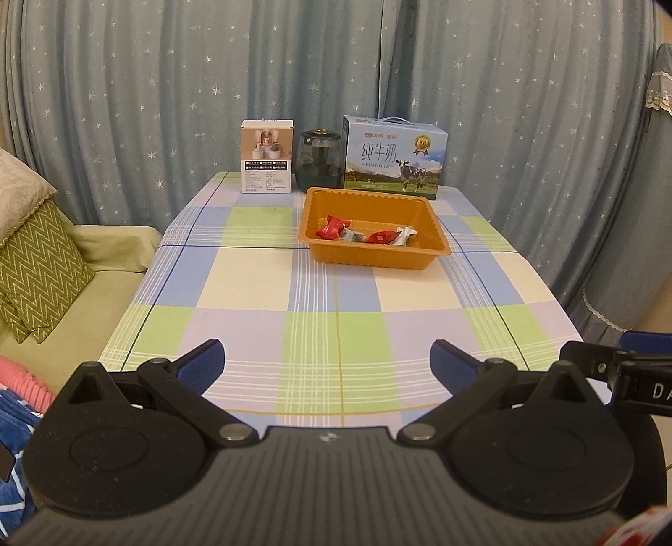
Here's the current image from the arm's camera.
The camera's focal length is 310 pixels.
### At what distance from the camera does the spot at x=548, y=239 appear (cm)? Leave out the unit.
117.1

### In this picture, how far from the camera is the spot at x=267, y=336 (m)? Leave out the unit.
0.433

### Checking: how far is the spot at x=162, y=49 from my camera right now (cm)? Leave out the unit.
72.3

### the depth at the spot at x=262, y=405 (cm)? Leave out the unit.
34.1

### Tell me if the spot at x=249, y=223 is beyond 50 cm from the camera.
Yes.

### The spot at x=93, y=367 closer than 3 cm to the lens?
No.

